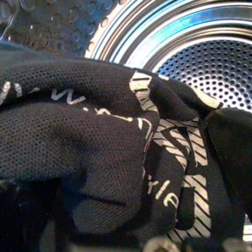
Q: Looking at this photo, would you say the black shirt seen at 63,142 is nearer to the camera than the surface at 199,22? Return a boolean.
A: true
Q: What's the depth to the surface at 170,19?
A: 44.6cm
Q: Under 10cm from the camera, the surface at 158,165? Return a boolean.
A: true
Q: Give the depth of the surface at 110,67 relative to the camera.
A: 6.6cm
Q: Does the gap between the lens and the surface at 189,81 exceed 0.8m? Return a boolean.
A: false
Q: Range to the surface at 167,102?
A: 8.3cm
